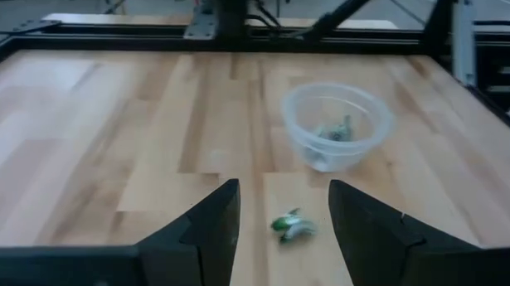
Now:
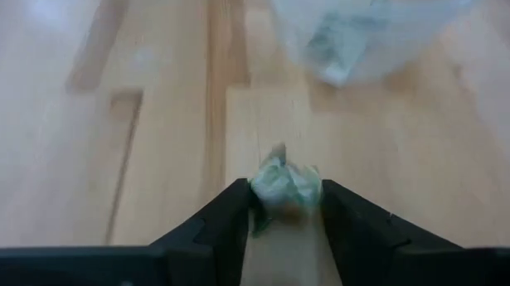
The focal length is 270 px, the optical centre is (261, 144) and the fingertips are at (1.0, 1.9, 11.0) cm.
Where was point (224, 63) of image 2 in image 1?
[260, 158]
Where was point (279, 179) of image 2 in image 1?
[294, 217]
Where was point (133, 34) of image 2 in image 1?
[209, 140]
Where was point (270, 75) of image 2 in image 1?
[286, 165]
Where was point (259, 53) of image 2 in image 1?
[279, 153]
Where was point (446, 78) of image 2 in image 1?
[382, 169]
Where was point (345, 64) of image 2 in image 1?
[326, 161]
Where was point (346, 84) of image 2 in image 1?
[326, 170]
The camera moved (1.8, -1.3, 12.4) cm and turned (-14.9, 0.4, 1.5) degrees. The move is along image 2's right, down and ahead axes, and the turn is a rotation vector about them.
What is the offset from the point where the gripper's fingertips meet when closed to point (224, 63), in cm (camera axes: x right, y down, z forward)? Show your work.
Same point in image 1: (260, 158)
Lens distortion: small
Corrected for the turn = (260, 158) rotated by (14.9, -0.4, -1.5) degrees = (258, 87)
Shift in x = 258 − 224 = 34 px
Pixels from centre = 258 − 261 = -3 px
Depth = (focal length × move right − pixels from centre × move ahead) ÷ shift = (270 × 1.8 − (-3) × 12.4) ÷ 34 = (486 − (-37.2)) ÷ 34 = 523.2 ÷ 34 = 15.4 cm
Right of the camera = (x − centre x) × depth ÷ focal length = (224 − 261) × 15.4 ÷ 270 = -2.1 cm
Down from the camera = (y − centre y) × depth ÷ focal length = (63 − 144) × 15.4 ÷ 270 = -4.6 cm
Offset = (right, down, depth) − fingertips = (-2.1, -4.6, 15.4) − (1.0, 1.9, 11.0) = (-3.1, -6.5, 4.4) cm
Is that point where the fingertips would close? no
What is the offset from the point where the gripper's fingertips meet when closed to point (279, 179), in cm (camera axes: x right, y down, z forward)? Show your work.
Same point in image 1: (294, 217)
Lens distortion: small
Corrected for the turn = (294, 217) rotated by (14.9, -0.4, -1.5) degrees = (292, 144)
Shift in y = 144 − 179 = -35 px
Pixels from centre = 144 − 144 = 0 px
Depth = (focal length × move down − pixels from centre × move ahead) ÷ shift = (270 × (-1.3) − 0 × 12.4) ÷ (-35) = (-351 − 0) ÷ (-35) = -351 ÷ (-35) = 10.0 cm
Right of the camera = (x − centre x) × depth ÷ focal length = (279 − 261) × 10.0 ÷ 270 = 0.7 cm
Down from the camera = (y − centre y) × depth ÷ focal length = (179 − 144) × 10.0 ÷ 270 = 1.3 cm
Offset = (right, down, depth) − fingertips = (0.7, 1.3, 10.0) − (1.0, 1.9, 11.0) = (-0.3, -0.6, -1.0) cm
Is that point where the fingertips would close? yes
